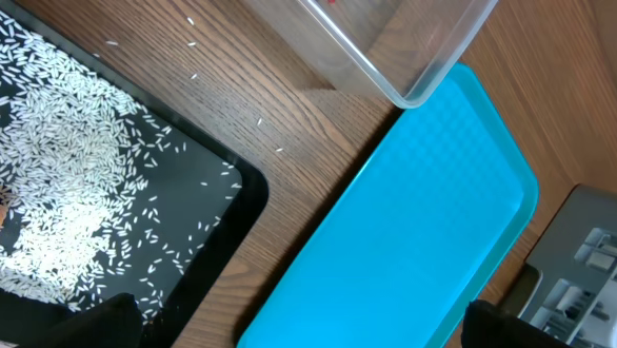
The separation between the fingertips and the black tray near column 7, row 317 measures 252 millimeters.
